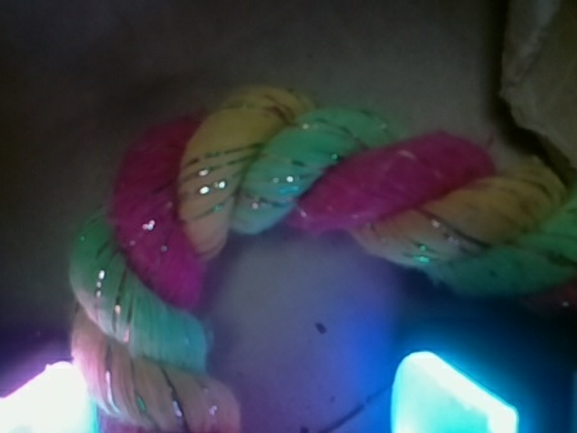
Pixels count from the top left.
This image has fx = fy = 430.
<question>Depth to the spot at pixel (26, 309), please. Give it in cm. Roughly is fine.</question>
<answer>6 centimetres</answer>
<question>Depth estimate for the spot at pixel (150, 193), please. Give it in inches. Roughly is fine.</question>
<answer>2 inches</answer>
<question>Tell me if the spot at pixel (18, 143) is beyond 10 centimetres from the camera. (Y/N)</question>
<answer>N</answer>
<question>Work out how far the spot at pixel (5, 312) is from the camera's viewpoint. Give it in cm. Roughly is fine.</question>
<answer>6 centimetres</answer>
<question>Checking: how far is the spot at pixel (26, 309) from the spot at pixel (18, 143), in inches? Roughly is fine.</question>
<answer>1 inch</answer>
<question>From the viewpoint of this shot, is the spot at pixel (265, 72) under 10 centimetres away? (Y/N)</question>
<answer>Y</answer>
